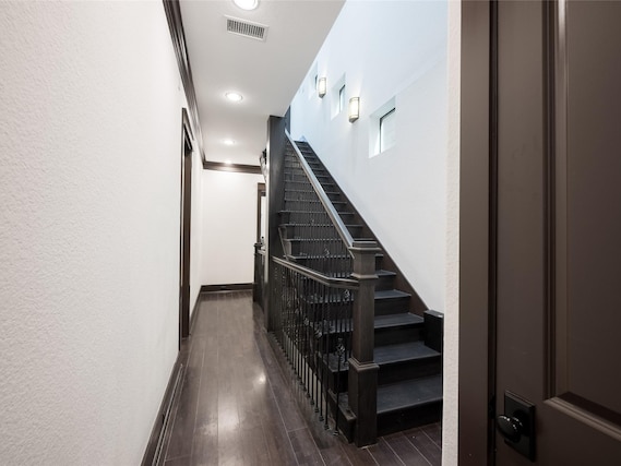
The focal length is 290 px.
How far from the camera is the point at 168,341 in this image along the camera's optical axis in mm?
2229

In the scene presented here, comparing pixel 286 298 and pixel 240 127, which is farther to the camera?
pixel 240 127

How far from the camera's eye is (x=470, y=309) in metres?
0.70

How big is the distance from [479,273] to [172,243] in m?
2.19

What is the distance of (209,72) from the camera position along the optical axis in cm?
270

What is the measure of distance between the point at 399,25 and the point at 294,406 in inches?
153

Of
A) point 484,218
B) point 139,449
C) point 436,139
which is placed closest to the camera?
point 484,218

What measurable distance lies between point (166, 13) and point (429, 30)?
2.29m

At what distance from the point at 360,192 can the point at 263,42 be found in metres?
2.17

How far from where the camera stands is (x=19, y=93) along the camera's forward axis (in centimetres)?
55

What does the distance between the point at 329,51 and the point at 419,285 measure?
14.7ft

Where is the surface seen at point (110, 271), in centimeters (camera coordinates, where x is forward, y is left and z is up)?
(101, 70, -13)

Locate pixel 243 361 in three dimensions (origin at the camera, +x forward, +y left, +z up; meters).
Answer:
(2.91, 0.67, -1.31)

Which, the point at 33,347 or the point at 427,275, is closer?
the point at 33,347

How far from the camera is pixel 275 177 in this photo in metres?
3.70

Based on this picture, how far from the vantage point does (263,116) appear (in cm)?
370

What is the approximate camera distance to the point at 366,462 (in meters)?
1.62

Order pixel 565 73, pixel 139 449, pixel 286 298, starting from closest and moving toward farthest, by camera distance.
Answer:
pixel 565 73, pixel 139 449, pixel 286 298

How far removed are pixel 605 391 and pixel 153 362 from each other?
192cm

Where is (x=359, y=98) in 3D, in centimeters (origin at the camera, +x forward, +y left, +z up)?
(396, -69, 186)

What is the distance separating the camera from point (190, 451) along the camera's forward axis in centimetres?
171

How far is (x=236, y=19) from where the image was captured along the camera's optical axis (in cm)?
202
